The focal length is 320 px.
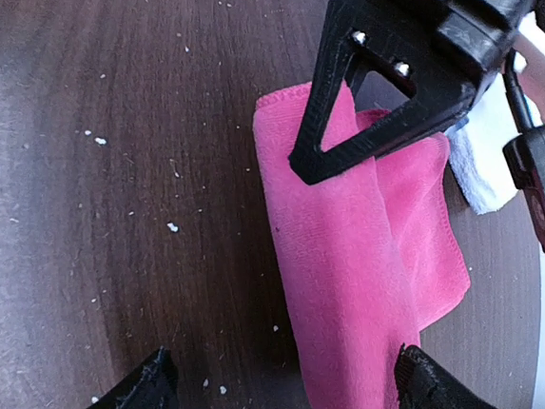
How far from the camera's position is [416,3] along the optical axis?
0.082 meters

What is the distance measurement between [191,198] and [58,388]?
0.354 ft

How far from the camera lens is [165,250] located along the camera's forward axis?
13.6 centimetres

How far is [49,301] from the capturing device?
0.353 ft

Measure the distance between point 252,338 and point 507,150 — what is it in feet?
0.475

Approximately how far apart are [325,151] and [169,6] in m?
0.119

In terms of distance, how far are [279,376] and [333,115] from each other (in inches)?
5.19

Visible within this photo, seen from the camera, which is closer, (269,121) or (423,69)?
(423,69)

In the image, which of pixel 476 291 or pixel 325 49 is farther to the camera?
pixel 476 291

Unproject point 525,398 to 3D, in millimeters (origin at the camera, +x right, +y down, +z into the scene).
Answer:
(420, 331, 356)

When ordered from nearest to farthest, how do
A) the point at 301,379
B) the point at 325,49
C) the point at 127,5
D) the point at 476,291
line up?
the point at 325,49, the point at 127,5, the point at 301,379, the point at 476,291

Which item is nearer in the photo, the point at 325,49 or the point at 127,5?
the point at 325,49

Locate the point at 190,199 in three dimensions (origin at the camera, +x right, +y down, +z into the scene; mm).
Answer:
(-37, -2, 144)

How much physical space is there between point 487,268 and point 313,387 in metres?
0.259

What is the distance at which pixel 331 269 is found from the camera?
0.399 ft

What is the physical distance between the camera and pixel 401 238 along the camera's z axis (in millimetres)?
184

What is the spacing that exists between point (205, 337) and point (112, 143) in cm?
9.7

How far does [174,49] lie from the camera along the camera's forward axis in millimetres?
148

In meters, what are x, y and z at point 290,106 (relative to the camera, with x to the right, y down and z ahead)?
(0.008, -0.044, 0.139)

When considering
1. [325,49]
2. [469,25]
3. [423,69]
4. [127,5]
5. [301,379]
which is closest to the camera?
[469,25]

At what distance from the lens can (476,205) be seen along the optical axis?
10.01 inches

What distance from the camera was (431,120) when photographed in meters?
0.100

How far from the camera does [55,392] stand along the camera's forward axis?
0.101 metres
